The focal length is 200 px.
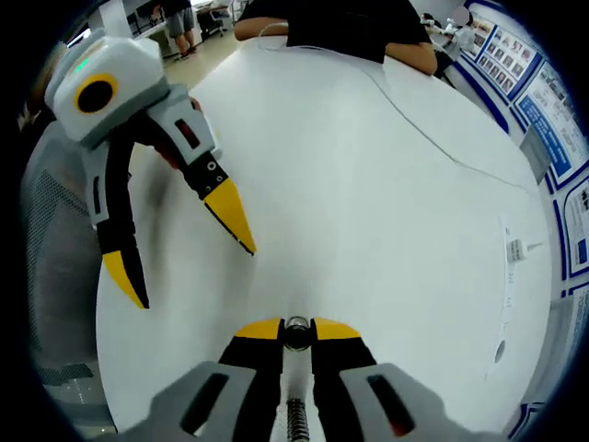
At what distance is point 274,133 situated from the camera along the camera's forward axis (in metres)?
0.200

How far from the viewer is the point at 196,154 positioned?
9.7cm

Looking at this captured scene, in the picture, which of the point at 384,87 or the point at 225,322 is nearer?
the point at 225,322

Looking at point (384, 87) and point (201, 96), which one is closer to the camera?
point (201, 96)

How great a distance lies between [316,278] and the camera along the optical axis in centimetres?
15.6

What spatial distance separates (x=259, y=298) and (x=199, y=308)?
0.180 feet

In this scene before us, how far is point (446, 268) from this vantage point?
0.542 feet

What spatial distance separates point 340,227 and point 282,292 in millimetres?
76

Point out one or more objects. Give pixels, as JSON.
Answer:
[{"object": "person", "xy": [401, 26]}]

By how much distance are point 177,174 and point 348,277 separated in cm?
20.3

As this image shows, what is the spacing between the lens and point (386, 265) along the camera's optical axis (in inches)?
6.42

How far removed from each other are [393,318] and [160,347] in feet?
0.729

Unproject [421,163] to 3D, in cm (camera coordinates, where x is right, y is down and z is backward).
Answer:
(16.0, -8.3, -20.5)

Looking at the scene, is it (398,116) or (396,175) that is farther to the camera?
(398,116)

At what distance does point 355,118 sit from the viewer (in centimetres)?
21.8

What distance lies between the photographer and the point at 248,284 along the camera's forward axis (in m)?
0.151

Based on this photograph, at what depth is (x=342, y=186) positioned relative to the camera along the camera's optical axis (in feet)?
0.604

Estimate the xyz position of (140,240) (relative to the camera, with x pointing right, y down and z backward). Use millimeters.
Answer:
(-165, 14, -153)
